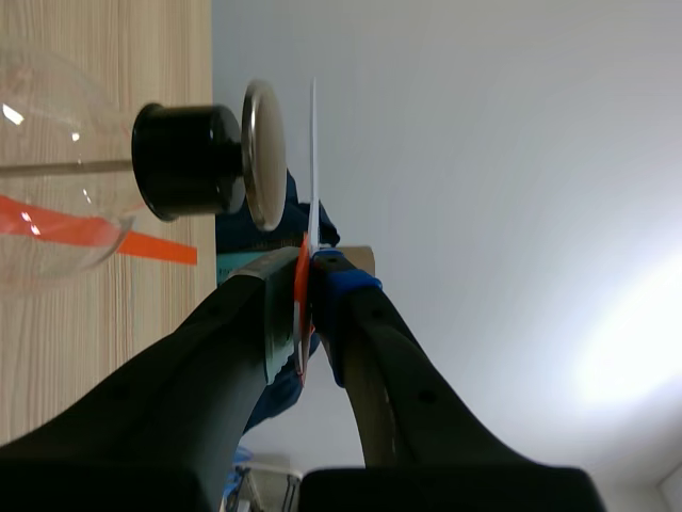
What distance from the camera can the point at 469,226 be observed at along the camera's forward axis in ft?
3.588

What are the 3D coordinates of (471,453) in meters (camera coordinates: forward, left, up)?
(0.056, -0.017, -0.027)

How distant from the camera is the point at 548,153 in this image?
0.972 m

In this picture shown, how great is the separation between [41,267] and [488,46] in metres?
0.876

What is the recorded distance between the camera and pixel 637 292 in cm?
122.2

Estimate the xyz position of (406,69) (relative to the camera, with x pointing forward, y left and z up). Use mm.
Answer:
(869, -123, 385)

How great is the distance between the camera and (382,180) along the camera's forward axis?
1.018 metres

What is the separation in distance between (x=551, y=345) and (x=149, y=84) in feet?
4.561

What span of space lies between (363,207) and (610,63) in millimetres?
615

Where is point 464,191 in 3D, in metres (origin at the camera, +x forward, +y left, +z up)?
(1.032, -0.289, 0.154)

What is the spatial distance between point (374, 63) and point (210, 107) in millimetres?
815

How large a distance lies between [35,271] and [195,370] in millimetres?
220

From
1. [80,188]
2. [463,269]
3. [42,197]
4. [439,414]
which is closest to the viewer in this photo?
[439,414]

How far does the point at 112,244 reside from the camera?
1.002 feet

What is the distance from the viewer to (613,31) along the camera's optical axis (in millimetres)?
825

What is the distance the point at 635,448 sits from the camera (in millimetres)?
1765

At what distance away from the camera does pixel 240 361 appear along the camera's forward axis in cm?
8.9

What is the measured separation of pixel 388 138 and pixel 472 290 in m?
0.540

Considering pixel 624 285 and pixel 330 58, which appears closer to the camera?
pixel 330 58

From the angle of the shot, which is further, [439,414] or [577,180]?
[577,180]

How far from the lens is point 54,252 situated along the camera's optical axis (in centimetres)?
24.8

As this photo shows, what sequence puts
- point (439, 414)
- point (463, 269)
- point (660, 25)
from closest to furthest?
point (439, 414) < point (660, 25) < point (463, 269)

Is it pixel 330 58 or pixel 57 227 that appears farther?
pixel 330 58
